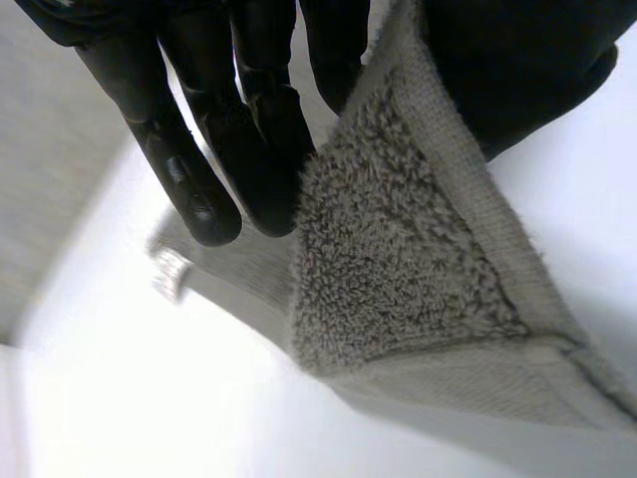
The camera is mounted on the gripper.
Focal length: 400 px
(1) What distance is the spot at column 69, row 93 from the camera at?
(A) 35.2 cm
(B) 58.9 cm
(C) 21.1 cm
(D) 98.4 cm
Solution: (B)
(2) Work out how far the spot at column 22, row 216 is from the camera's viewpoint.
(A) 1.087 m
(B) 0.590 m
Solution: (B)
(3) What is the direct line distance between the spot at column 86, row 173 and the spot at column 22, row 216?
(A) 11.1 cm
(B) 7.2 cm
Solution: (A)
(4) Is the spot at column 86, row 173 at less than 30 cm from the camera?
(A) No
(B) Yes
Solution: (A)
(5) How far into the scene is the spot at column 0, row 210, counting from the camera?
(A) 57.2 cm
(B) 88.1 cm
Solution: (A)
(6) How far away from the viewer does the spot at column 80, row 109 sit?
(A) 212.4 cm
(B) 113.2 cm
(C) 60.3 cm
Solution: (C)
